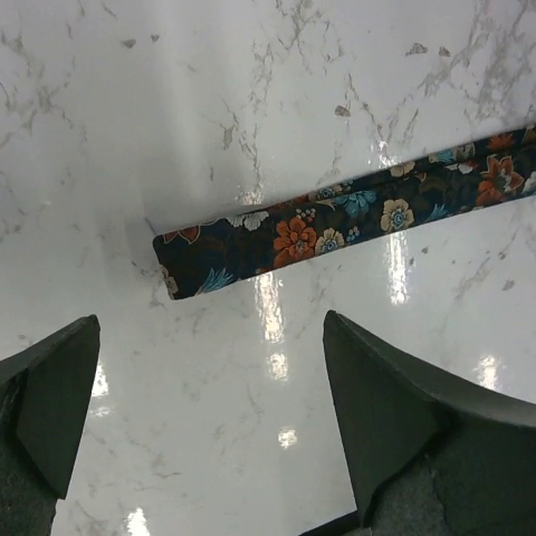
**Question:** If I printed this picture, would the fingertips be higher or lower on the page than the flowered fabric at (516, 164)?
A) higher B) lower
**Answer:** B

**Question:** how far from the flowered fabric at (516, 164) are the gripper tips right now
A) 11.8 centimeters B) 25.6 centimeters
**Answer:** B

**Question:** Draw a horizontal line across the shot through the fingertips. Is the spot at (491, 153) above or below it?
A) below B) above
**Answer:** B

